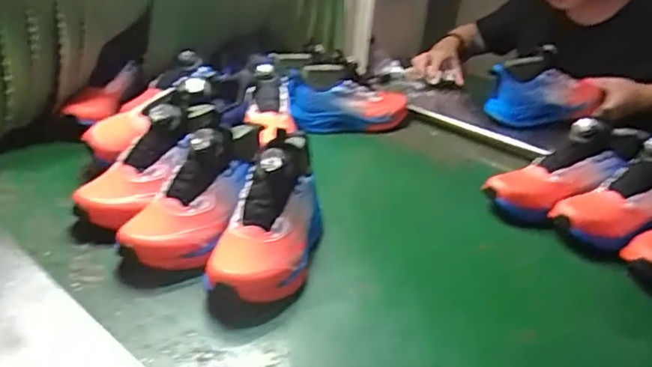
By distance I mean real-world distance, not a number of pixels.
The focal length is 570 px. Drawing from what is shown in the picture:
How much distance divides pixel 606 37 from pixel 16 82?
3.831 feet

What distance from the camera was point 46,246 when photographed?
2.175ft

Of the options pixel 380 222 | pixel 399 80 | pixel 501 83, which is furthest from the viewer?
pixel 399 80

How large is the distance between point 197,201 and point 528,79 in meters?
0.735

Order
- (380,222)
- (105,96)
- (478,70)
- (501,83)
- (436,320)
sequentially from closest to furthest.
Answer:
(436,320) → (380,222) → (105,96) → (501,83) → (478,70)

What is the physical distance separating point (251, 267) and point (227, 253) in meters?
0.029

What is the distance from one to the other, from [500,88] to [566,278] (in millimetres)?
493

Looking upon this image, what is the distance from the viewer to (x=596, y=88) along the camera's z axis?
115.1 cm

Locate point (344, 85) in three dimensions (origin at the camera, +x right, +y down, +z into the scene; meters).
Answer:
(0.034, -0.182, 1.065)

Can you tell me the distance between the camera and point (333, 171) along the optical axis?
3.129ft

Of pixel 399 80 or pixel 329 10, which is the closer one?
pixel 329 10

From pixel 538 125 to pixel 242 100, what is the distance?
1.959 ft

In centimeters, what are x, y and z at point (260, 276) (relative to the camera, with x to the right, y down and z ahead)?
(-6.8, 9.7, 59.4)

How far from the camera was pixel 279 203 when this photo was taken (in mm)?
646

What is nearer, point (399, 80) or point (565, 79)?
point (565, 79)

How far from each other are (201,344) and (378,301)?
19.7 centimetres

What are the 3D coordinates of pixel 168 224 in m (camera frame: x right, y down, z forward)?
(-0.176, 0.046, 0.640)

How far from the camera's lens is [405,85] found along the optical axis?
1.302 metres

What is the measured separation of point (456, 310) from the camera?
2.099ft

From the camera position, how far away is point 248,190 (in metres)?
0.649

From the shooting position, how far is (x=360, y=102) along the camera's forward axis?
3.497 ft

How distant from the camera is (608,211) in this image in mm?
758

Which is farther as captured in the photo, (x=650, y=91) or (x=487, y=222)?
(x=650, y=91)
